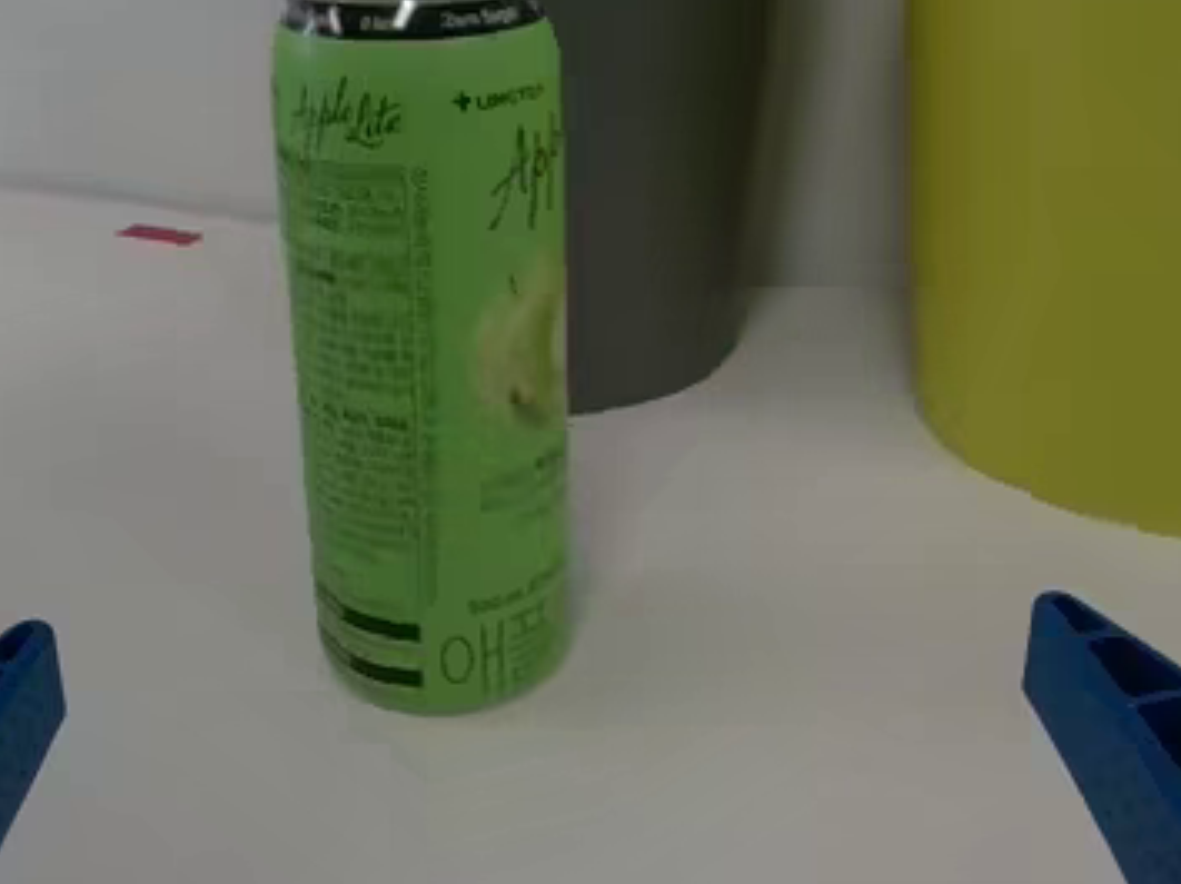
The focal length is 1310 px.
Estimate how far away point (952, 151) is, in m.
0.39
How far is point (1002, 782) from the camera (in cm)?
28.6
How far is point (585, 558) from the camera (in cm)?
37.5
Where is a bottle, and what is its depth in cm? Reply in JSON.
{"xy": [415, 111], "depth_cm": 25.5}
